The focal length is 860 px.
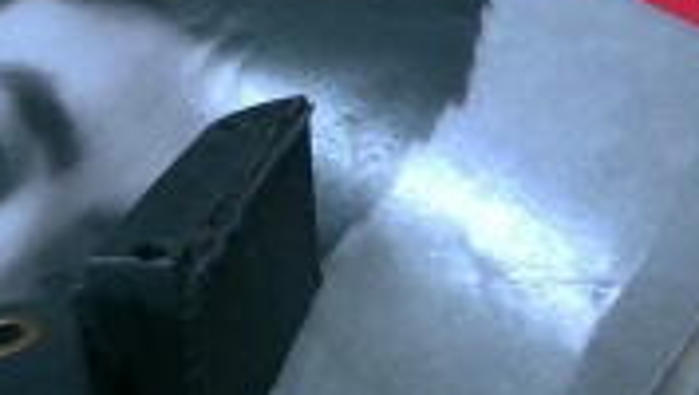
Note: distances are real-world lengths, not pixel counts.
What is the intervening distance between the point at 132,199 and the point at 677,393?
2.74 inches

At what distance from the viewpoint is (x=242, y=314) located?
0.258 feet

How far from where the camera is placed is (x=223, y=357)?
0.075m

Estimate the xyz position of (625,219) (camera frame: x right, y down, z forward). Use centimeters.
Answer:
(3.6, 0.3, 10.9)

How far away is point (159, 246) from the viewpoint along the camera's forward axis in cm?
7.1

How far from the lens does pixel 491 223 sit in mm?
113

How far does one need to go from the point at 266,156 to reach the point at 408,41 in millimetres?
50

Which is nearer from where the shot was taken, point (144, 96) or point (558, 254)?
point (558, 254)

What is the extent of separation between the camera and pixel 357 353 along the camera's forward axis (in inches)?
3.76

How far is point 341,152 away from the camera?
0.396ft

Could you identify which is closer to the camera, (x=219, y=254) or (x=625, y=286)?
(x=219, y=254)

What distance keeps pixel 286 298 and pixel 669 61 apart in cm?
6.4

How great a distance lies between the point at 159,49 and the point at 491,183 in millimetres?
58

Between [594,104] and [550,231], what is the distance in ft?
0.064

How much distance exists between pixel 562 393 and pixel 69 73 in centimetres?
8.9

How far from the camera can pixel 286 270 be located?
3.54 inches

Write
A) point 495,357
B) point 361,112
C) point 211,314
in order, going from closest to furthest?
point 211,314, point 495,357, point 361,112

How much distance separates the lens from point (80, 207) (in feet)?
0.375

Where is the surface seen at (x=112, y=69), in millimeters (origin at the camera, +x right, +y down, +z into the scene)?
(-36, -20, 139)

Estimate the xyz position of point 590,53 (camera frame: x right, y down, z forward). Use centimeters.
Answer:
(3.5, -2.1, 11.9)

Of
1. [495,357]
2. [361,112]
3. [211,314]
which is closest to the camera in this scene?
[211,314]

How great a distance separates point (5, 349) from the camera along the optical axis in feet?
0.225

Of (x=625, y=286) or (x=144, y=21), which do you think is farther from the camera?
(x=144, y=21)
